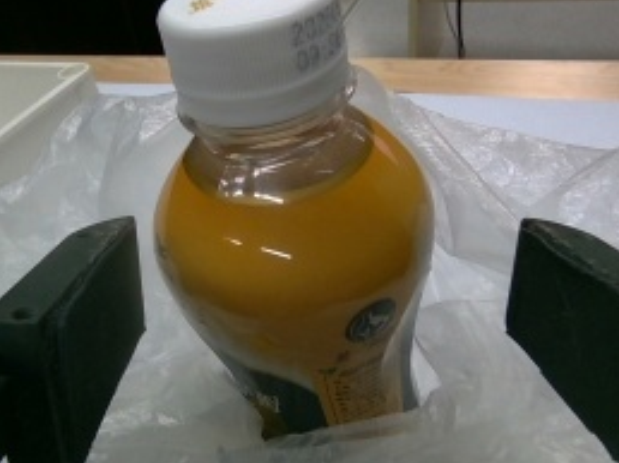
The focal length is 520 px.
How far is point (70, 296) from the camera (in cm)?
7.1
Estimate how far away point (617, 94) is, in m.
0.370
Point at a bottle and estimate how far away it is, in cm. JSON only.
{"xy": [291, 221], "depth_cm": 9.0}
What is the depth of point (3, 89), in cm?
33.3
